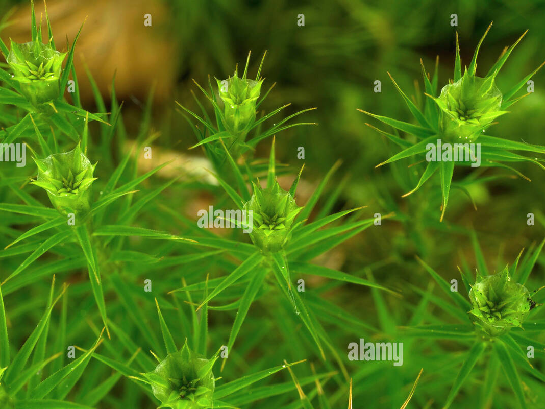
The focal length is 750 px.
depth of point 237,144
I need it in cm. Seen from the camera, point 237,144 lies at a depth of 6.6 cm.
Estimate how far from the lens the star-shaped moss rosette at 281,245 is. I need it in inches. The star-shaped moss rosette at 281,245 is at a depth of 2.5 in.
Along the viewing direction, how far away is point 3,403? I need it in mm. The distance between the lens and point 3,403 is 61 mm.
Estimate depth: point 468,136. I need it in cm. From where the picture was taken, point 468,136 is about 6.3 cm away.
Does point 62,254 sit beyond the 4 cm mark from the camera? Yes
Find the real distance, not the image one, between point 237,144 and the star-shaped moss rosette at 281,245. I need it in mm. Going straight from point 237,144 to the star-shaped moss rosette at 281,245 covers 10 mm.
